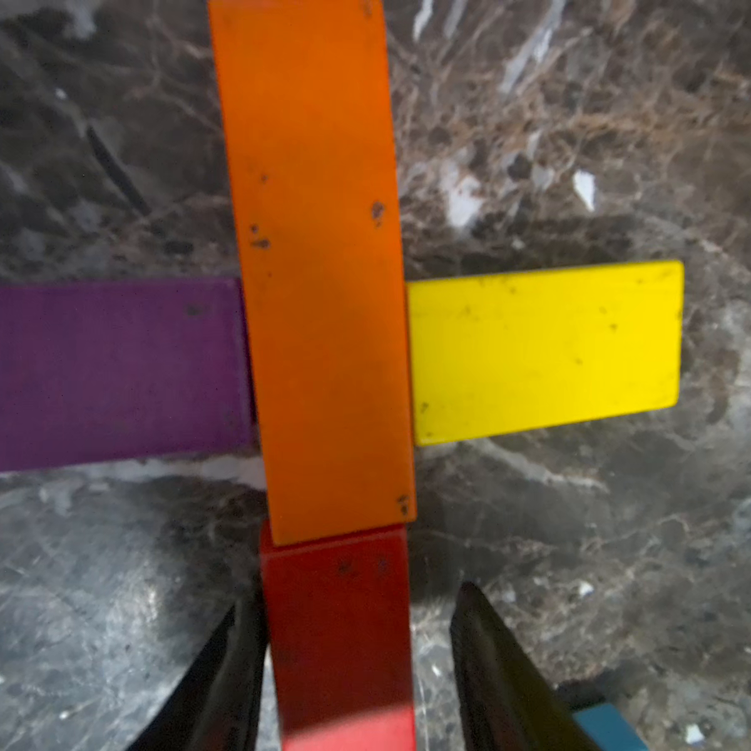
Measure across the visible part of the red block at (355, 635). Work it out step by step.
Physical span ≈ 2.8 cm
Edge pixels: (269, 639), (410, 633)
Span in the image = √((410 - 269)² + (639 - 633)²) = 141 px
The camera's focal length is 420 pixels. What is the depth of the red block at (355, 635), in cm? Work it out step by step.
Depth = focal length · physical span / span in the image = 420 · 2.8 / 141 = 8.3 cm
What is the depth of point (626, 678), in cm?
12.1
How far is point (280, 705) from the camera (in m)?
0.083
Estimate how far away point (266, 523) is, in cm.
8.8
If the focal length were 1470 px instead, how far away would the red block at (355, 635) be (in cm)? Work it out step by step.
Depth = focal length · physical span / span in the image = 1470 · 2.8 / 141 = 29.2 cm
